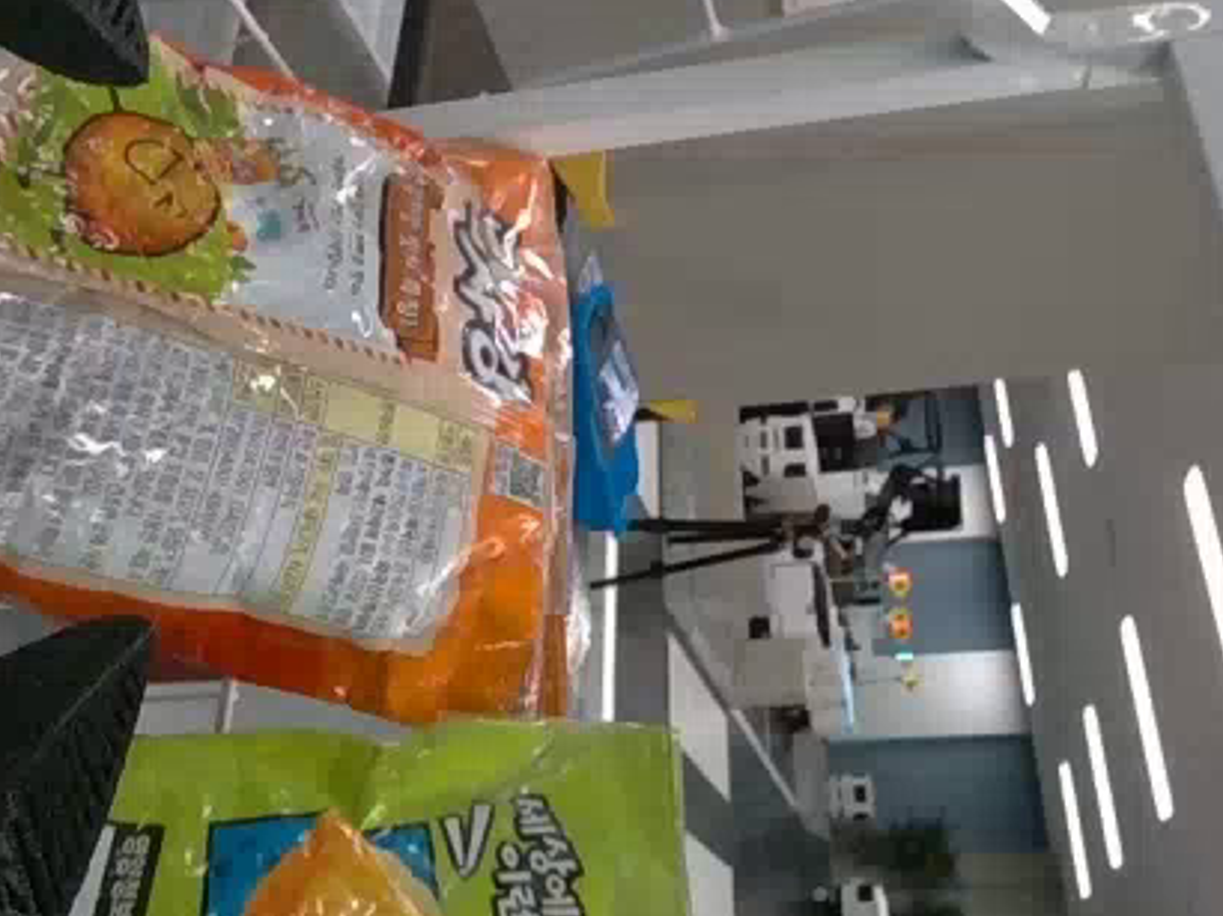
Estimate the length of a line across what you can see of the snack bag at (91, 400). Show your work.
Physical span ≈ 13.3 cm
Edge pixels: (43, 606), (174, 52)
Span in the image = √((174 - 43)² + (606 - 52)²) = 569 px
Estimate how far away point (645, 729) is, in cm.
26.6
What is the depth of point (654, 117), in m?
0.334
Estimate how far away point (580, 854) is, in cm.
24.4
